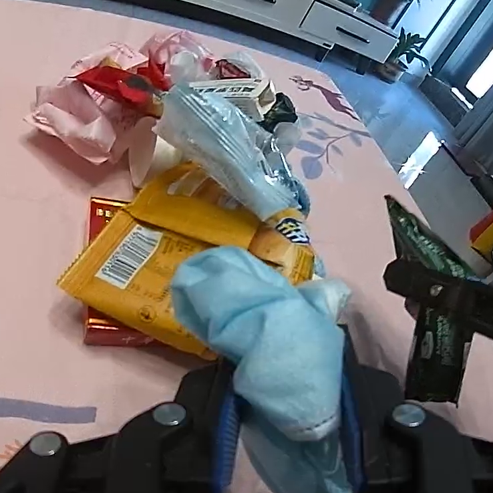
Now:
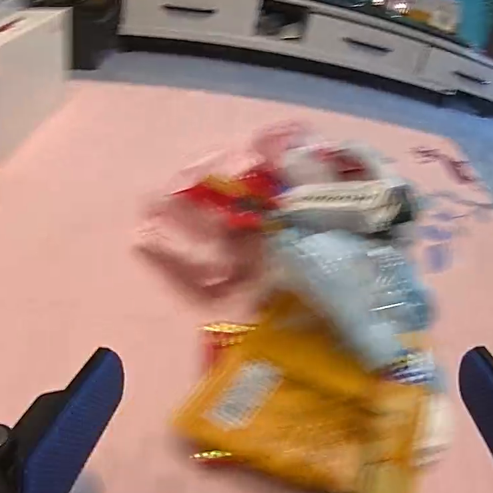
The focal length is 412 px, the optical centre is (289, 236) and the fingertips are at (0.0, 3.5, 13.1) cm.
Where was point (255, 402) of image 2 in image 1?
[142, 262]
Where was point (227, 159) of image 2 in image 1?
[119, 53]
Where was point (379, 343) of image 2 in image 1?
[263, 195]
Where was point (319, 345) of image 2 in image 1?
[205, 205]
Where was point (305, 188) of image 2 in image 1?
[192, 83]
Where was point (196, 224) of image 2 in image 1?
[86, 105]
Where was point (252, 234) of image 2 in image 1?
[140, 116]
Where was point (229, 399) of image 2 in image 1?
[116, 261]
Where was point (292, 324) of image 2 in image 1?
[179, 187]
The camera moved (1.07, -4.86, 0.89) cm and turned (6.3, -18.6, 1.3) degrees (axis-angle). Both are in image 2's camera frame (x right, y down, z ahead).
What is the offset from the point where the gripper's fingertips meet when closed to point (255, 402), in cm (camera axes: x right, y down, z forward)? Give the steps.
Same point in image 1: (142, 262)
Lens distortion: too large to triangulate
Estimated depth ≈ 19.6 cm
Right of the camera ≈ -1.7 cm
Down from the camera ≈ 8.4 cm
Offset = (right, down, depth) - fingertips = (-1.7, 8.4, 19.6) - (0.0, 3.5, 13.1) = (-1.7, 4.9, 6.5) cm
Would the fingertips close on that exact spot? no
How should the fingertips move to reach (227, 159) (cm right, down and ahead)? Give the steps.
Same point in image 1: (119, 53)
Lens distortion: too large to triangulate
Estimated depth ≈ 31.0 cm
Right of the camera ≈ -4.8 cm
Down from the camera ≈ -5.9 cm
Offset = (right, down, depth) - fingertips = (-4.8, -5.9, 31.0) - (0.0, 3.5, 13.1) = (-4.8, -9.4, 17.9) cm
Would the fingertips close on that exact spot? no
